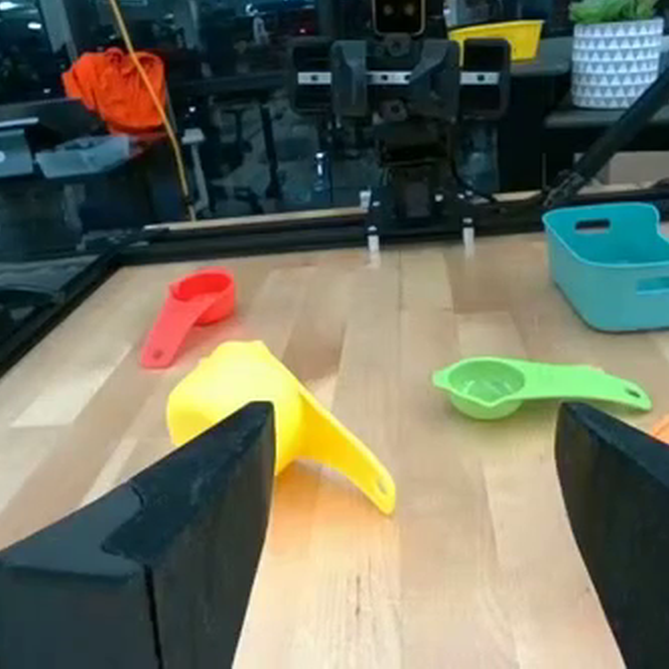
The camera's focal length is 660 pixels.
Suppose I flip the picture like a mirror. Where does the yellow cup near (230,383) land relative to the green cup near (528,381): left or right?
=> Right
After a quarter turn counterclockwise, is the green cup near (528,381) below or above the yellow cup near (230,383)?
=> Above
